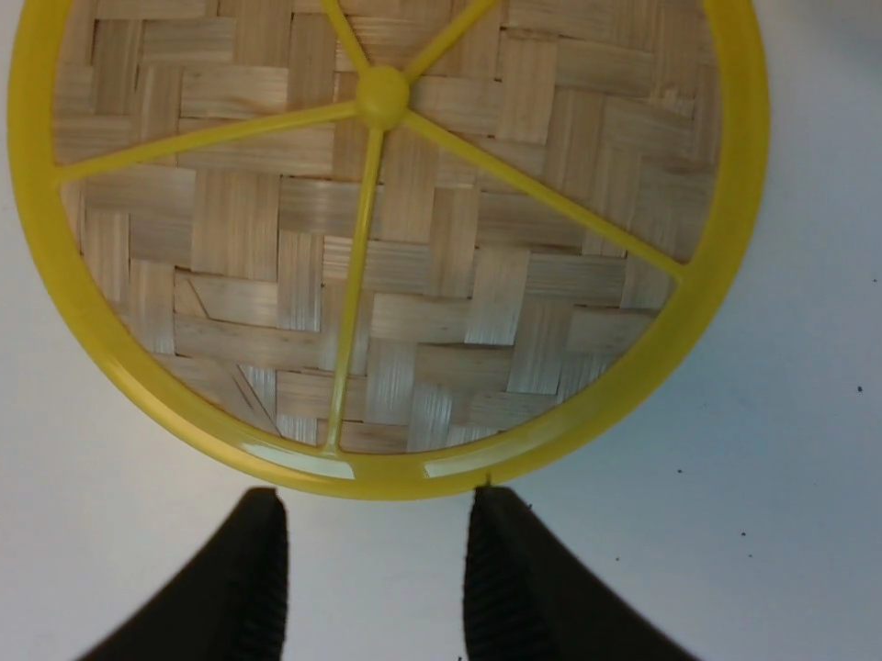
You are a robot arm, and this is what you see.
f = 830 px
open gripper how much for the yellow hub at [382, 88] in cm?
Something like 1.3 cm.
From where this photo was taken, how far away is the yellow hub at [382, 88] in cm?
It's roughly 21.6 cm from the lens.
